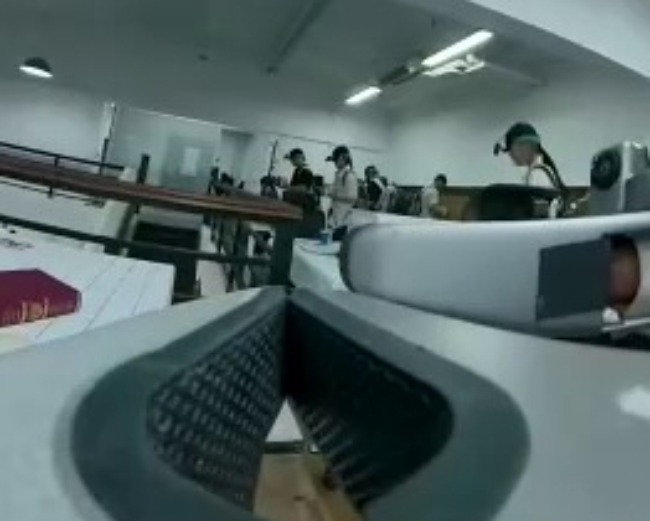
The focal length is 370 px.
Would you say the point at x=53, y=68 or the dark red book at x=11, y=296 is farther from the camera?
point at x=53, y=68

Depth reading at the point at x=23, y=286, in m?
0.61

Give the depth of the point at x=524, y=58 relative to the camera. (in m)
3.83

Please tell me the depth of the point at x=127, y=261 as seen from the camera. (in m)
1.12

What's the z-distance of the point at x=306, y=73 from the camera, in m?
4.71

Roughly how far is the point at x=127, y=261 from the dark red book at x=11, y=296 in the actual scene, in m?
0.58

Is the point at x=28, y=199 more than 3 m from where the picture was taken? True or false?
True.

Please estimate how far the point at x=489, y=115 lies from the point at x=28, y=199. (in m)
7.03

